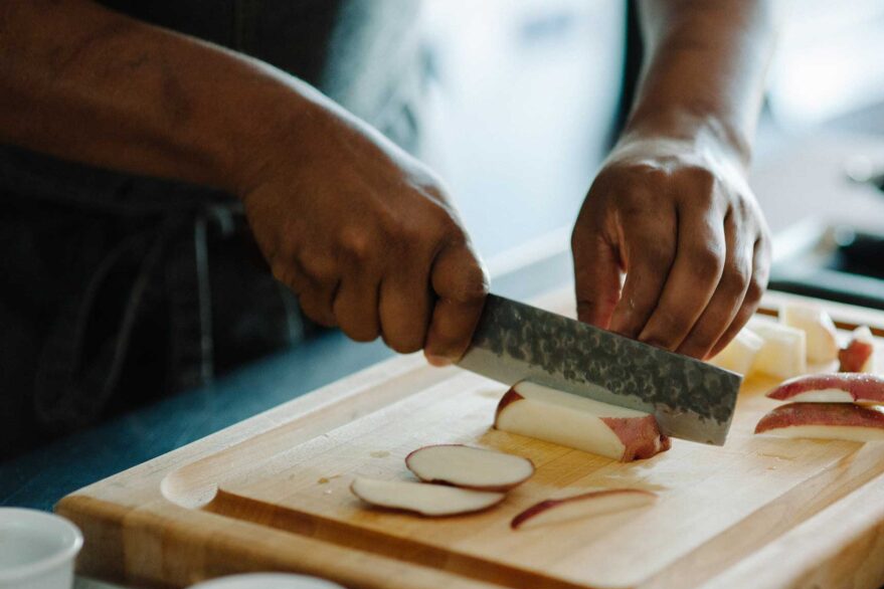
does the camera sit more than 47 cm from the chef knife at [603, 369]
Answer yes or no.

Yes

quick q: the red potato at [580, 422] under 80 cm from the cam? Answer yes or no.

No

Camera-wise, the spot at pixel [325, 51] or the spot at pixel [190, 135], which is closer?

spot at pixel [190, 135]

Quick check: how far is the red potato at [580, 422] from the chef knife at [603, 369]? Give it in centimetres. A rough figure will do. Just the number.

3

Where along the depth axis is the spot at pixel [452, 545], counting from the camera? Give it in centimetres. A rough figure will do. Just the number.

96

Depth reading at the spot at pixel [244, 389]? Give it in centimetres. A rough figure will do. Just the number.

127

